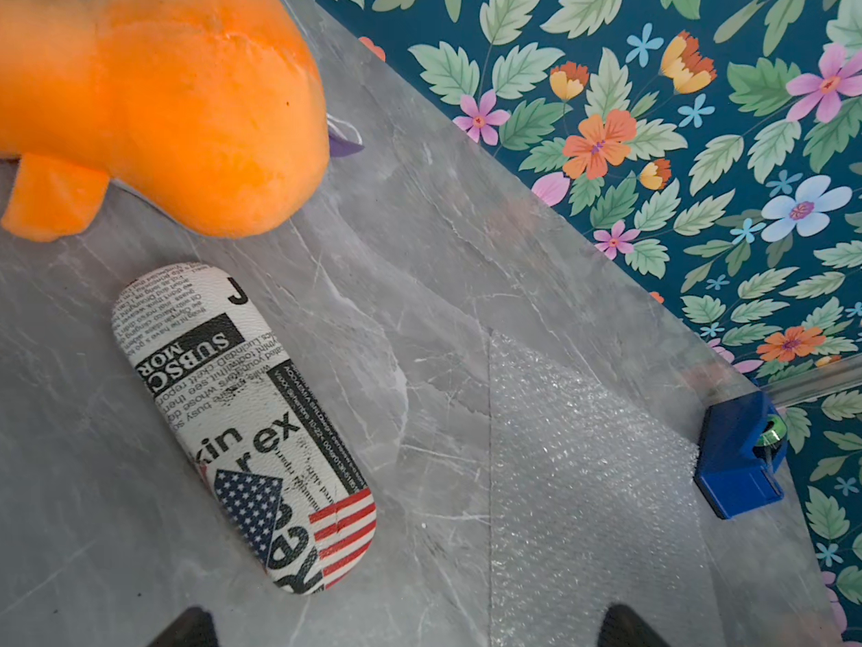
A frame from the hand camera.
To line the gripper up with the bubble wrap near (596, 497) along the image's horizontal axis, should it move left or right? Right.
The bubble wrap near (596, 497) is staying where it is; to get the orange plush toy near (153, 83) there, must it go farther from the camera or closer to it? Farther.
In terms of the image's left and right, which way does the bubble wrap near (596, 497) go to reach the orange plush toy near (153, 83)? Left.
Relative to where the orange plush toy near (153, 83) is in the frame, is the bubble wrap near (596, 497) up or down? Down.
